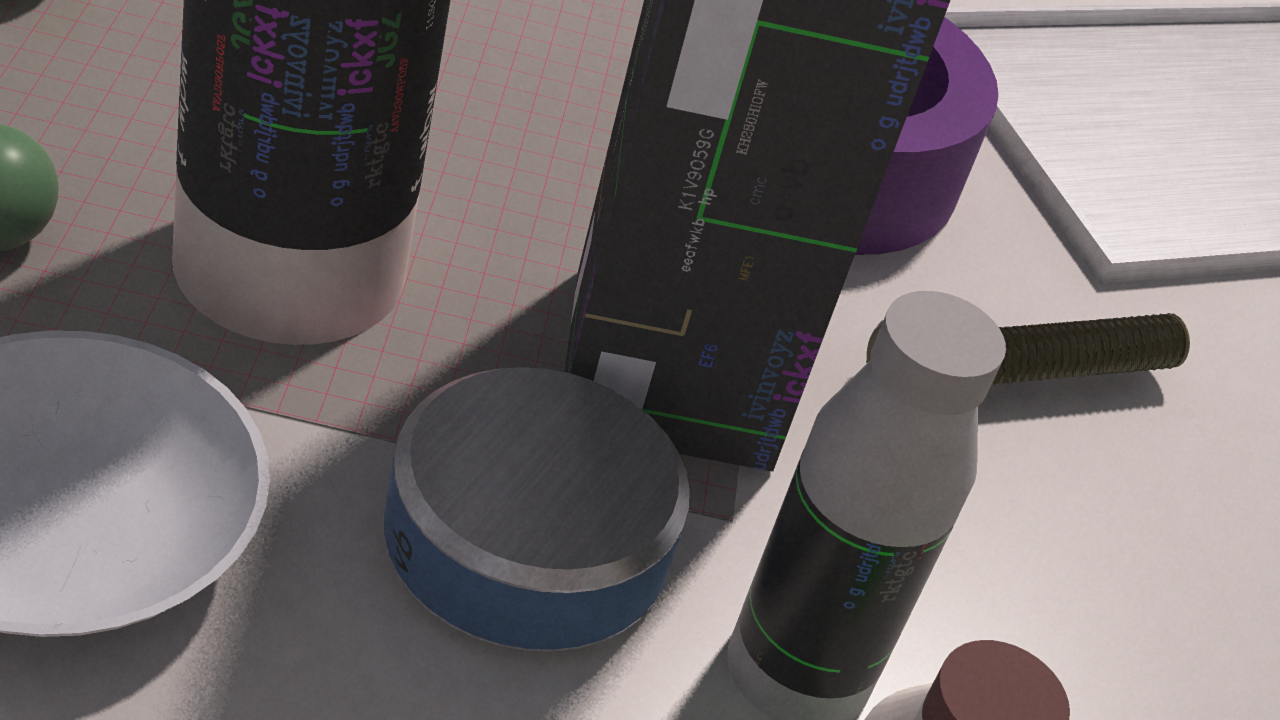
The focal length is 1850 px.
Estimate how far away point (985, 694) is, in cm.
40.9
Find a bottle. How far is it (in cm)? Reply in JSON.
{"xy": [867, 513], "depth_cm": 46.0}
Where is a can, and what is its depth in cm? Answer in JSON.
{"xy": [534, 508], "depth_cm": 51.0}
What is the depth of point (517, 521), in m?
0.505
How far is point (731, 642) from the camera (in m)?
0.530
